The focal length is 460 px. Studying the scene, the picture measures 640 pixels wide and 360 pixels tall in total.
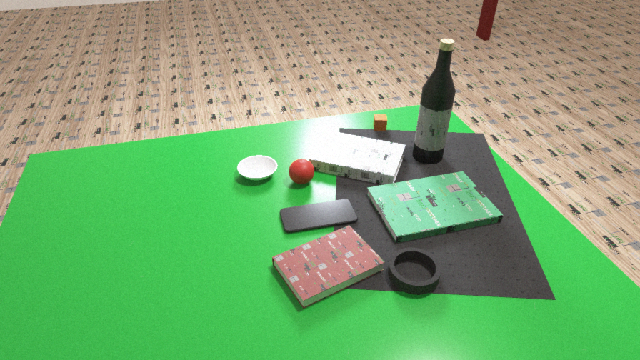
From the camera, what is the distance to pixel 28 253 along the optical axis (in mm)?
896

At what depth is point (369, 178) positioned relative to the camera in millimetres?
1086

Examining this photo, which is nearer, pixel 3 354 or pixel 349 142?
pixel 3 354

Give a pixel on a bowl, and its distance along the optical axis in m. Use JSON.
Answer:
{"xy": [257, 167], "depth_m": 1.131}

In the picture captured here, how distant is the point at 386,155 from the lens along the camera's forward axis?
1127 millimetres

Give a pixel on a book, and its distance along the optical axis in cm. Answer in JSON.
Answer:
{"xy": [327, 265], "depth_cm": 84.8}

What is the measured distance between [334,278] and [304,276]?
0.177ft

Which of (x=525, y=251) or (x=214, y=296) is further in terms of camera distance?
(x=525, y=251)

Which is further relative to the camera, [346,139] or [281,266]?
[346,139]

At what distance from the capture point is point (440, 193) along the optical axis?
102.9 centimetres

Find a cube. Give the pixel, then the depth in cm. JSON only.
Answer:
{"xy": [380, 122], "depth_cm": 126.7}

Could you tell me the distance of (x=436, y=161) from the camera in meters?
1.151

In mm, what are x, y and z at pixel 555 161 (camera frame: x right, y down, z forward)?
(1256, -97, 2458)

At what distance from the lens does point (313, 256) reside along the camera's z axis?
867mm

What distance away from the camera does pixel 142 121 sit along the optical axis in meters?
2.769

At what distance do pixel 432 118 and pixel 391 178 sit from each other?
0.570 feet

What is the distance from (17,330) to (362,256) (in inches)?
23.49

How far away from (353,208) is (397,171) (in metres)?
0.184

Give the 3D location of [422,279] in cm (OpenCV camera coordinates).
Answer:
(18.9, 18.4, 85.0)

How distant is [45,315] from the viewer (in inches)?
30.75
